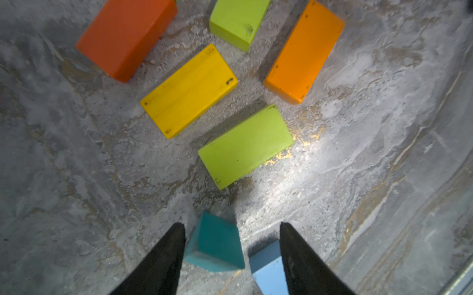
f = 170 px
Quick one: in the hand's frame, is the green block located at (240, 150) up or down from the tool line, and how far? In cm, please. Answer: The gripper should go 3.2 cm up.
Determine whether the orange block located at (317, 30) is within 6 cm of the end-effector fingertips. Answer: No.
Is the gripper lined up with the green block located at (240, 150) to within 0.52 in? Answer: No.
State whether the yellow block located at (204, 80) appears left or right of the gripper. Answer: Going by the photo, left.
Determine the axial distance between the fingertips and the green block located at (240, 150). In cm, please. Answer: 3.4 cm in the pointing direction.
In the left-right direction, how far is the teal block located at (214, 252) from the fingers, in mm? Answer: 11 mm left, roughly.
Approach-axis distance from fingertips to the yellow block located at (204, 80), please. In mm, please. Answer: About 48 mm, forward only.
